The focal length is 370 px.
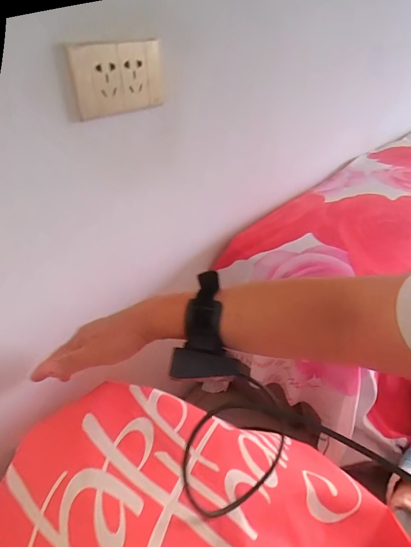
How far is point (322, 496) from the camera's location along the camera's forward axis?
414 mm

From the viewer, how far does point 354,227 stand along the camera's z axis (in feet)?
2.123

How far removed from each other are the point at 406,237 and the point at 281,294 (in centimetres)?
44.1

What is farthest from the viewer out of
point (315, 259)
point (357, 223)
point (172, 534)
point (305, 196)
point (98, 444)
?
point (305, 196)

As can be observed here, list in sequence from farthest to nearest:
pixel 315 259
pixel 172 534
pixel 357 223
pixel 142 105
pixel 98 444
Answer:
pixel 357 223 > pixel 315 259 > pixel 142 105 > pixel 98 444 > pixel 172 534

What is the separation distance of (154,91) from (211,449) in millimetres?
422

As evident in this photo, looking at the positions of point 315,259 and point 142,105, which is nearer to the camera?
point 142,105

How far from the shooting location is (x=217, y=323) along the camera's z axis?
1.204ft

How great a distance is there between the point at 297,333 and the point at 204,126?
98.0cm

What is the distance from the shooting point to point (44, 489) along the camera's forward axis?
342mm

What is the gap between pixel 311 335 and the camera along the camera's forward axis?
13.66 inches

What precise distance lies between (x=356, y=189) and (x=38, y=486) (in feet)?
2.496

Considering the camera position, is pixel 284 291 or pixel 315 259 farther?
pixel 315 259

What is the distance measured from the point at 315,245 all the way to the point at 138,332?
0.359 meters

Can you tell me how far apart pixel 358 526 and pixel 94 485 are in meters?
0.313

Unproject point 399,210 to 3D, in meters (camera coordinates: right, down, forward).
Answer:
(0.388, -0.126, 0.731)

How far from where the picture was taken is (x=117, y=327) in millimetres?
381

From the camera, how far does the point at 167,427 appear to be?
0.398 metres

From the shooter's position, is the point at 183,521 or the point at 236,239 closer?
the point at 183,521

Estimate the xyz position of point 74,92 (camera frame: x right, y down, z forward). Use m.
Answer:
(-0.137, -0.190, 0.383)

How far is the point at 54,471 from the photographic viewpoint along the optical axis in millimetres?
352

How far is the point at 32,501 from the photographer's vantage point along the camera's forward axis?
0.340m

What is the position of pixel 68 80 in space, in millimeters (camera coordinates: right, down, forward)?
(-141, -198, 377)
